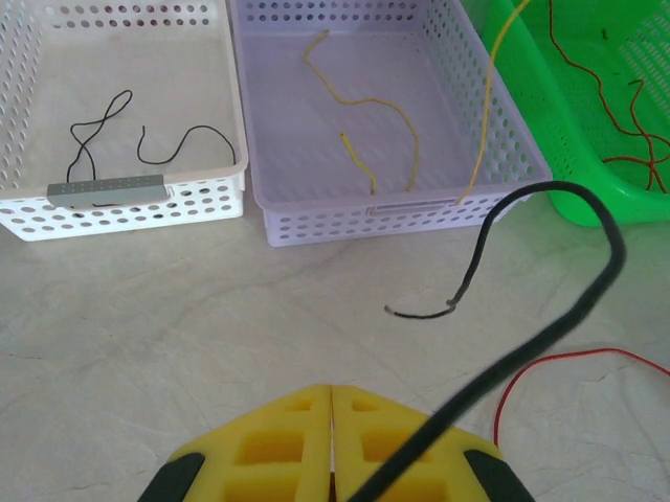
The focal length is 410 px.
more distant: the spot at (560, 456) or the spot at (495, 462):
the spot at (560, 456)
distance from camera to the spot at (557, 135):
38 cm
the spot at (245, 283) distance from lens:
36 cm
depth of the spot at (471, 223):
41 cm
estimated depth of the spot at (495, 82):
40 cm
